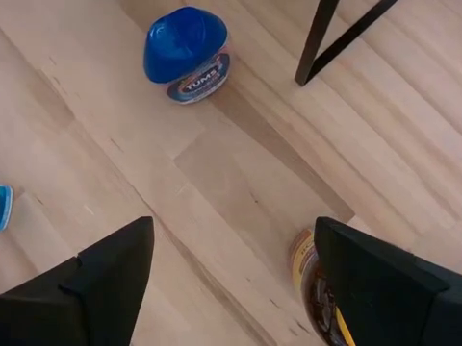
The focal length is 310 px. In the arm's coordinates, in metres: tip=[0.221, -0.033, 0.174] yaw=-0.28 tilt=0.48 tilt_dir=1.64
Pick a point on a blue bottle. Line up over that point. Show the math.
Blue bottle: at (186, 49)
Spot straight below the gripper: (255, 212)
Offset right in the picture ≈ -0.045 m
Offset up in the picture ≈ 0.117 m
Picture right, in the arm's axes = (cos(yaw), sin(yaw)) = (cos(-0.28), sin(-0.28)) = (0.961, -0.276)
Picture up, in the arm's axes = (-sin(yaw), cos(yaw)) = (0.276, 0.961)
Move = offset right * picture right + offset up * picture up = -0.045 * (0.961, -0.276) + 0.117 * (0.276, 0.961) = (-0.011, 0.125) m
Goal = tip + move = (0.221, -0.033) + (-0.011, 0.125) = (0.210, 0.092) m
Length of the move = sqrt((-0.011)^2 + 0.125^2) = 0.125 m
Lined up before the move (within 0.02 m)? 0.125 >= 0.02, so no
